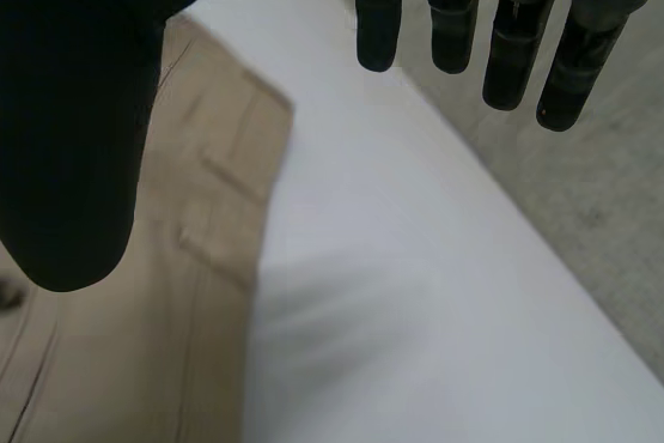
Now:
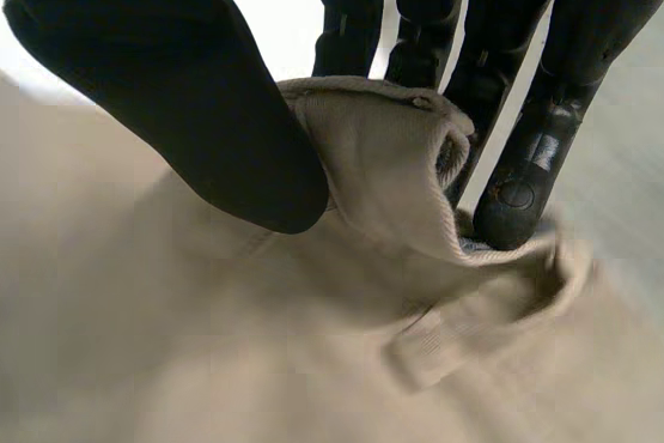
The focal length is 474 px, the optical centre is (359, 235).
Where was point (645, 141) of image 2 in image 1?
out of view
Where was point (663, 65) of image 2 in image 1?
out of view
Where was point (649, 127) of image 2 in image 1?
out of view
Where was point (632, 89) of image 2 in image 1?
out of view
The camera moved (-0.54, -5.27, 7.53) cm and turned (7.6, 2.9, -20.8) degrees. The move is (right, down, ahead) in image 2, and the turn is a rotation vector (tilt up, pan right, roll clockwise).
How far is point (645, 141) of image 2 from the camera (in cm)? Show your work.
Match in image 1: out of view, so can't triangulate
Depth by eye ≈ 57.0 cm
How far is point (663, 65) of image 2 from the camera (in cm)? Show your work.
Match in image 1: out of view, so can't triangulate
Depth by eye ≈ 57.4 cm
